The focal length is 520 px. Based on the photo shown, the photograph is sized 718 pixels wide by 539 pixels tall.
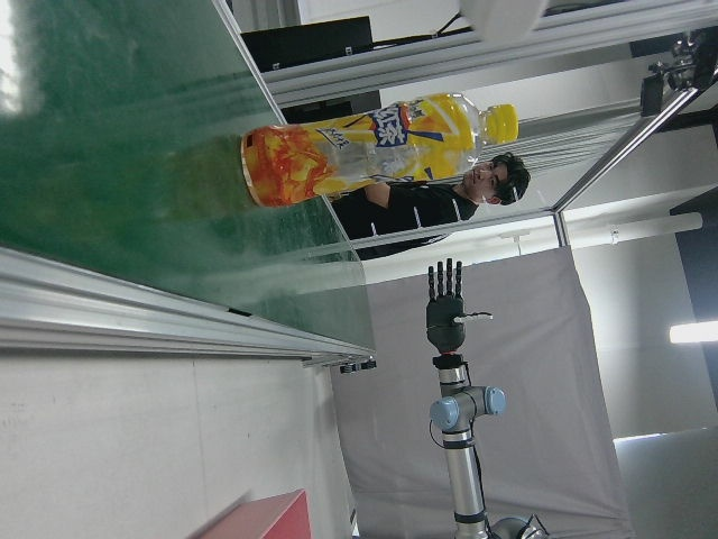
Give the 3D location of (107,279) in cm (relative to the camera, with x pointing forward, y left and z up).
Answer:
(20.6, 10.1, -0.4)

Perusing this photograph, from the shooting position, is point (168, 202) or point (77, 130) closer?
point (77, 130)

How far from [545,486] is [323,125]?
5.607 ft

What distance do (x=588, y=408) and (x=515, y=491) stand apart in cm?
37.7

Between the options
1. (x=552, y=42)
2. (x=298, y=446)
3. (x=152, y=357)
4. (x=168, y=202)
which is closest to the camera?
(x=168, y=202)

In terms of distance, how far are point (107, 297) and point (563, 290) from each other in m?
1.847

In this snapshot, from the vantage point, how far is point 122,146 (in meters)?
0.230

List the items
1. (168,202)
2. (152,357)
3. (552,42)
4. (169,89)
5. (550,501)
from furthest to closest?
(550,501) → (552,42) → (152,357) → (169,89) → (168,202)

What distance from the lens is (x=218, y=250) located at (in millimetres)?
329

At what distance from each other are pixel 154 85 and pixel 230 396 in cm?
68.8

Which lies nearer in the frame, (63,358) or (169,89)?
(169,89)

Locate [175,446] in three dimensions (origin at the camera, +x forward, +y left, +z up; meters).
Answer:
(0.655, 0.235, -0.224)

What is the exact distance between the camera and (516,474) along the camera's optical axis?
5.798 feet

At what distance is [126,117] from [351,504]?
1.872 m

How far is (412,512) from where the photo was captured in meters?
1.810

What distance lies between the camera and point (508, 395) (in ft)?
5.968

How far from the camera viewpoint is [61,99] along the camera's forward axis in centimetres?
19.1

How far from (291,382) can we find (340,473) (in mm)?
645

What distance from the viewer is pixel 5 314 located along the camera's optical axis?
158mm

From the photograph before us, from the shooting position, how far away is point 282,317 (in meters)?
0.474

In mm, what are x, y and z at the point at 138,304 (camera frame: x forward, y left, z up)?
(229, 98, -16)

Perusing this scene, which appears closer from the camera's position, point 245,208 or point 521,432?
point 245,208

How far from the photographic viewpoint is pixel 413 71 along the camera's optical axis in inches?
34.27
